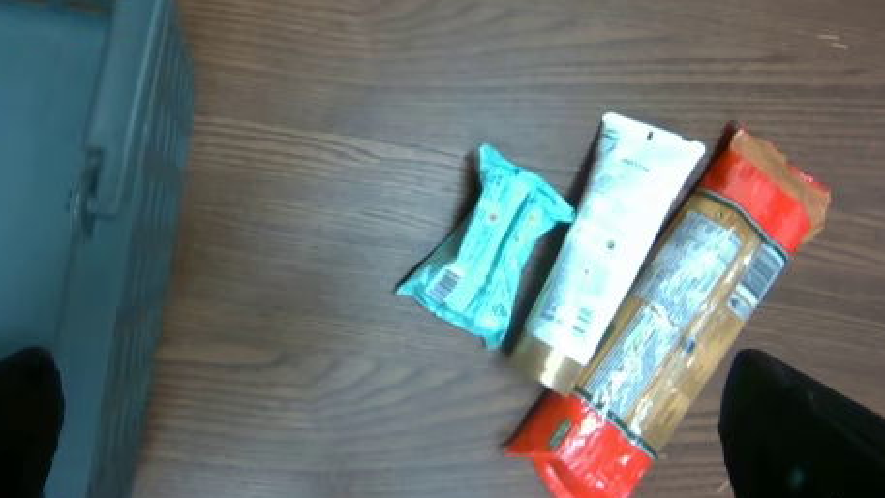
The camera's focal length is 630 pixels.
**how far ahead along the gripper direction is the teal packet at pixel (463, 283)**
286 millimetres.

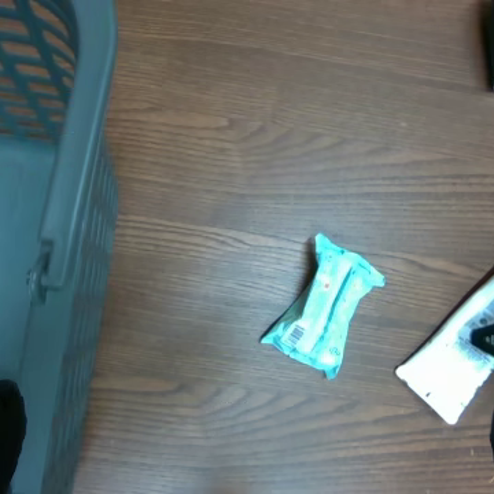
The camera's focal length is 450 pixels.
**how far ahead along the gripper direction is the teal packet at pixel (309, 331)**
290 millimetres.

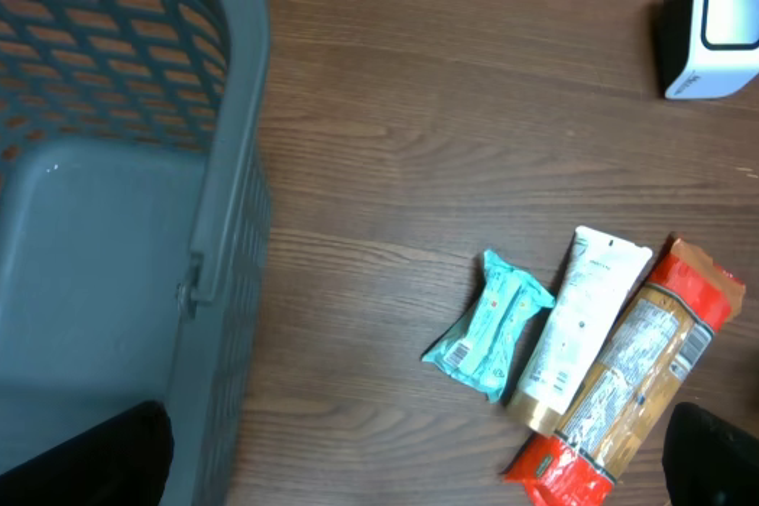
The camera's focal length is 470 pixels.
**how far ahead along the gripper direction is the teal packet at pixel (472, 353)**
286 millimetres.

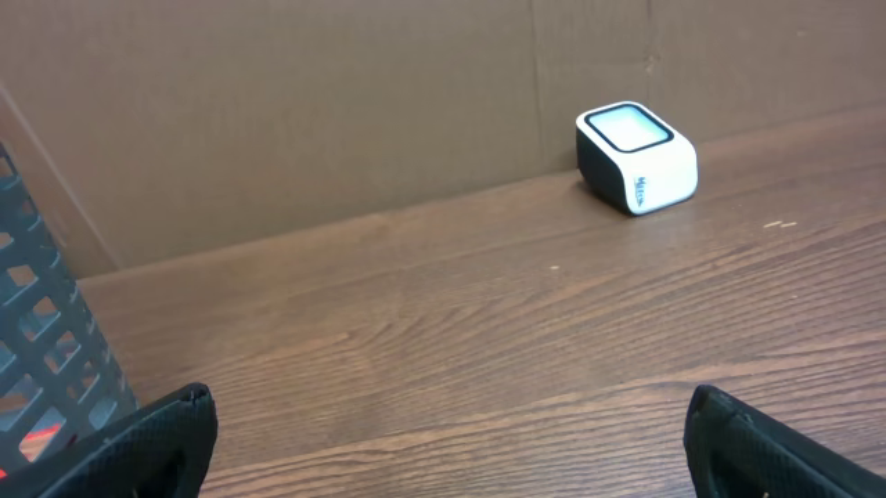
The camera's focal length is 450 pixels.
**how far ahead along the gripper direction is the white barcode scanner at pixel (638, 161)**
379 millimetres.

